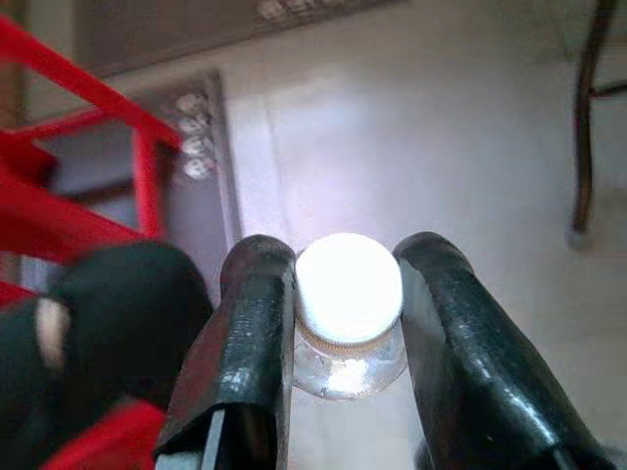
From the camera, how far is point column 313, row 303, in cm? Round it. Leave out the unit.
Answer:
9
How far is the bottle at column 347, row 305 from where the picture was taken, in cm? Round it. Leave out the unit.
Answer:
9
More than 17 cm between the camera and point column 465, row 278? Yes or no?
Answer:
No
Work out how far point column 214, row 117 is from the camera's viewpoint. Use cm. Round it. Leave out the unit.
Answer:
88
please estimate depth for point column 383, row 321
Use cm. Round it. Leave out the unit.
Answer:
8
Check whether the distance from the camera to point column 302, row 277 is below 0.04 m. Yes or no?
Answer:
No
